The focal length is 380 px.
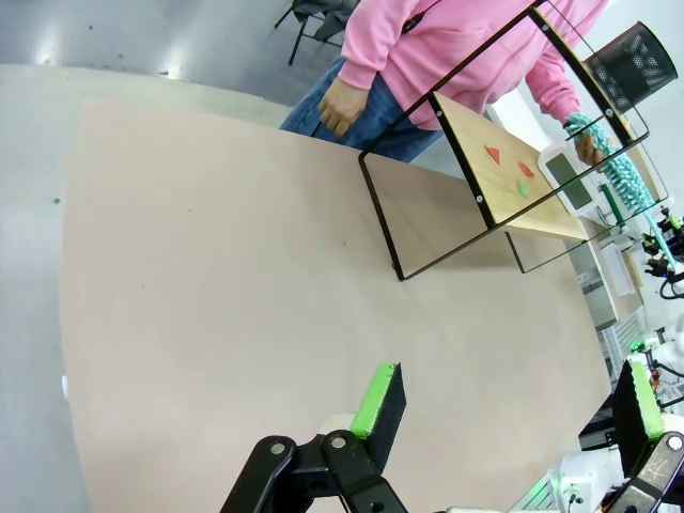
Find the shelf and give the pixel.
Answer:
(512,175)

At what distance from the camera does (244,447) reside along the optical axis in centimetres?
33.2
